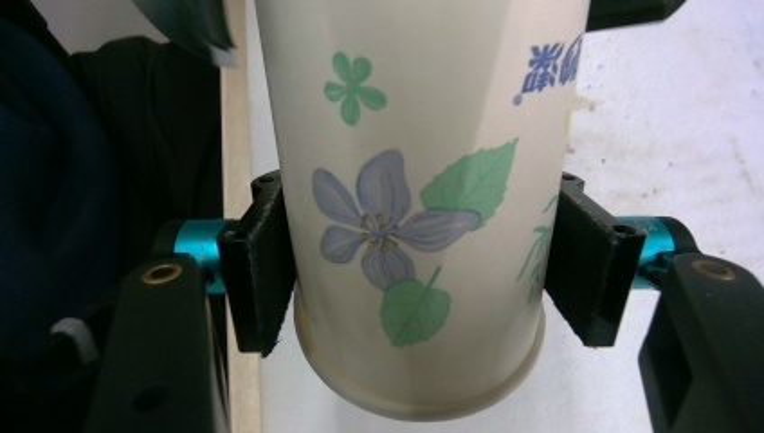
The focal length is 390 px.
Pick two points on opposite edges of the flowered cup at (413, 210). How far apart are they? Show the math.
True size ~ 5.8 cm
Opposite edges: (287, 210), (555, 210)
Size in the image = 555 - 287 = 268 px
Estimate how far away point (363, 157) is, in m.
0.07
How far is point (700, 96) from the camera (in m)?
0.22
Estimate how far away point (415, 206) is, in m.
0.07
